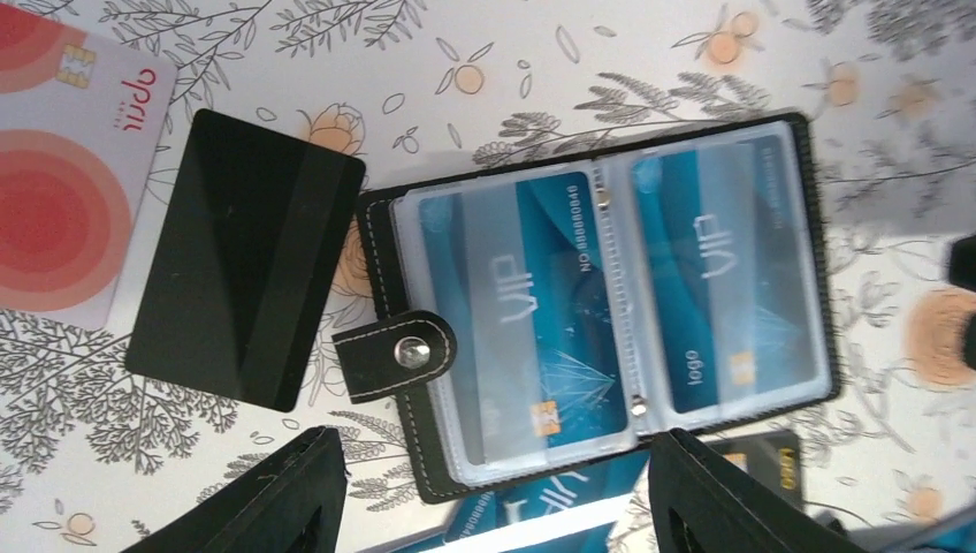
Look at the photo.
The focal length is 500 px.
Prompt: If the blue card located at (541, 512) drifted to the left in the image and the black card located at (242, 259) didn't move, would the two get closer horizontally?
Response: Yes

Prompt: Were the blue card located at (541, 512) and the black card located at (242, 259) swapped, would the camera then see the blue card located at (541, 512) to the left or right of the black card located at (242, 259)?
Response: Left

